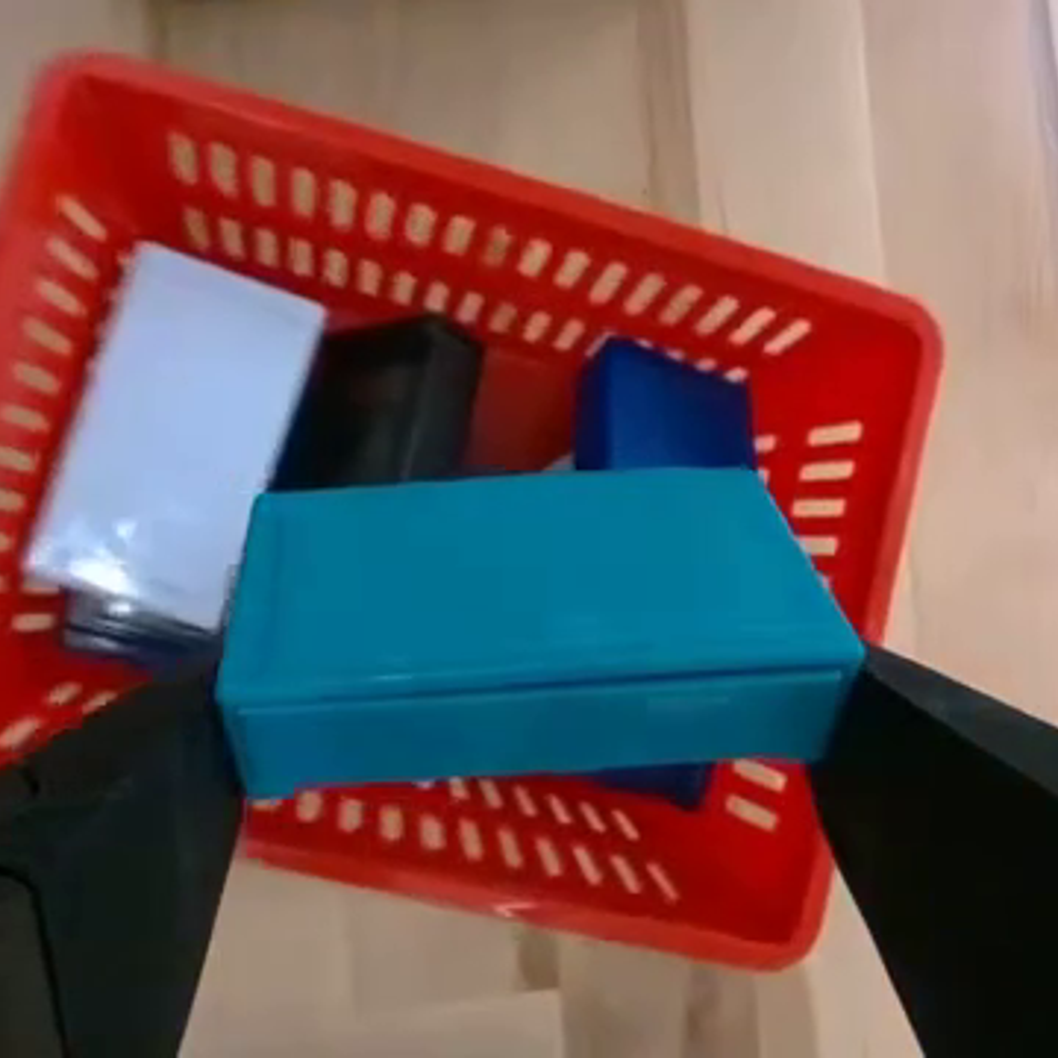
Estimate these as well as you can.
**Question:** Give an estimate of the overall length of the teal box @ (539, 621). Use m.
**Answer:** close to 0.06 m

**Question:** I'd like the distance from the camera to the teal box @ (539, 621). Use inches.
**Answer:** It's about 4 in away.

